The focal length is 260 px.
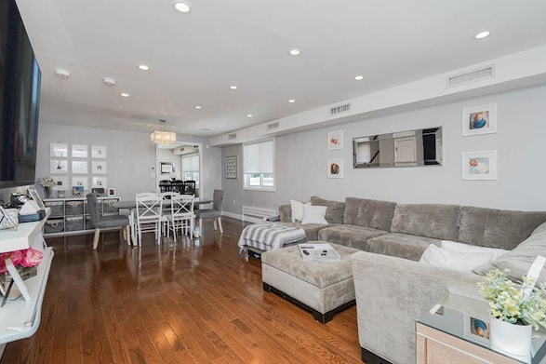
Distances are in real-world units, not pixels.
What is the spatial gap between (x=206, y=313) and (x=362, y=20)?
2941mm

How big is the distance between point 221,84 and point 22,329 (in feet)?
10.6

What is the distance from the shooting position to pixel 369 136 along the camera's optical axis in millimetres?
4504

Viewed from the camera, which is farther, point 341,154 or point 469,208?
point 341,154

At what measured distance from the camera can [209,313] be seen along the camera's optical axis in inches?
98.1

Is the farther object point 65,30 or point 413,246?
point 413,246

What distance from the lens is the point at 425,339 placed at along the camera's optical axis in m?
1.19

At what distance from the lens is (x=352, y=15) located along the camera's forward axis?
208 cm

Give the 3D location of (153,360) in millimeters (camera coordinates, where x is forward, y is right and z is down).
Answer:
(1866, -842, 1258)

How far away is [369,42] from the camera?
2.50m

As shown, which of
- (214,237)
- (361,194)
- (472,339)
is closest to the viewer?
(472,339)

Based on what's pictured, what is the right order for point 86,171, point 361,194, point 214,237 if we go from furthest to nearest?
point 86,171 → point 214,237 → point 361,194

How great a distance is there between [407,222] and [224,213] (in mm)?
5981

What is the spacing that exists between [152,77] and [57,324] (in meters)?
2.80

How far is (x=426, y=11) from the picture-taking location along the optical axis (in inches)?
79.6

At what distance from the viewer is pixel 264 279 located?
115 inches

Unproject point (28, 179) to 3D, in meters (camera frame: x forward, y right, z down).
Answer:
(1.97, -1.79, -0.02)

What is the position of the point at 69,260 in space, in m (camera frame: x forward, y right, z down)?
(4.16, -3.15, 1.21)

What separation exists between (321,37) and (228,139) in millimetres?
5352

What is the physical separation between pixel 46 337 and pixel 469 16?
4.29m

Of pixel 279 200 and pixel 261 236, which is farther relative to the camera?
pixel 279 200

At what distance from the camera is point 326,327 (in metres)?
2.24

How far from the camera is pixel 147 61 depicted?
9.58 ft
